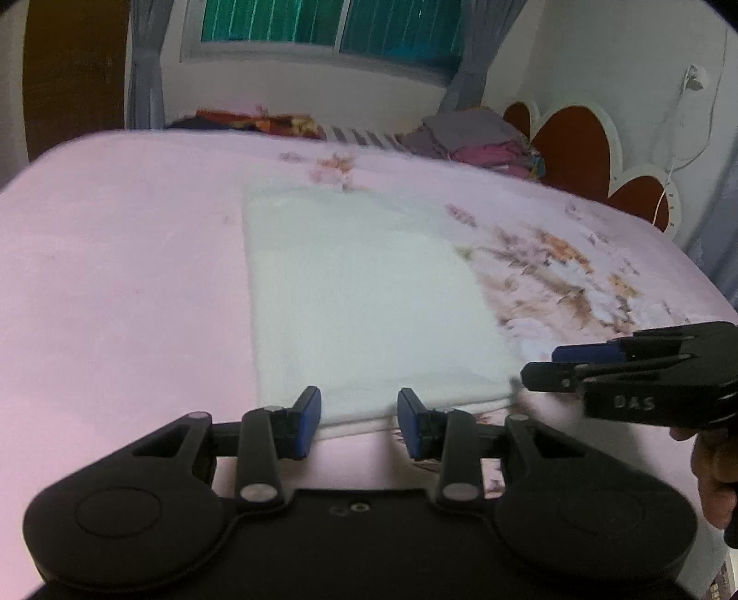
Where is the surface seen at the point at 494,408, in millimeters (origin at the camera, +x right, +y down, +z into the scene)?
(85, 61, 203)

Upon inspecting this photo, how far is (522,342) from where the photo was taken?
270 millimetres

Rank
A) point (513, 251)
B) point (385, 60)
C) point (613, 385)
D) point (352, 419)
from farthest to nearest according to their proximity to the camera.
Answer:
1. point (385, 60)
2. point (513, 251)
3. point (352, 419)
4. point (613, 385)

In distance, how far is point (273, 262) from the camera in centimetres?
25.6

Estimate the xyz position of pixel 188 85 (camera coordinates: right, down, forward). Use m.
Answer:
(-0.938, -1.237, 1.378)

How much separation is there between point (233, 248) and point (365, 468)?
0.210m

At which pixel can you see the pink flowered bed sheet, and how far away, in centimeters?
(116, 277), 21.8 centimeters

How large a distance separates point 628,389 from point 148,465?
0.568 feet

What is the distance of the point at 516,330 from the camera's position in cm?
28.1

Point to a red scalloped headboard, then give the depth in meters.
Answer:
(577, 143), 1.294 meters

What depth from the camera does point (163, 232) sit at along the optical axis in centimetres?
27.3

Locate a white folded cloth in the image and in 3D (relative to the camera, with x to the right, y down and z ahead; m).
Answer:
[369, 300], at (0.005, -0.009, 0.237)

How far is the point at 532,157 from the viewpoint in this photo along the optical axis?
1.412 metres

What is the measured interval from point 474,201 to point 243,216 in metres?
0.360

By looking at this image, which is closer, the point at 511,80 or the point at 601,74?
the point at 601,74

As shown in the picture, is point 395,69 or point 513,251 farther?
point 395,69

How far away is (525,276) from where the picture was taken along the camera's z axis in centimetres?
35.9

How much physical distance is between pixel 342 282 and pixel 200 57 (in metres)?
1.915

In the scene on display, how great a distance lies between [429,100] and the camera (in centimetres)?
174.9

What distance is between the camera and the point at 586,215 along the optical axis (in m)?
0.659
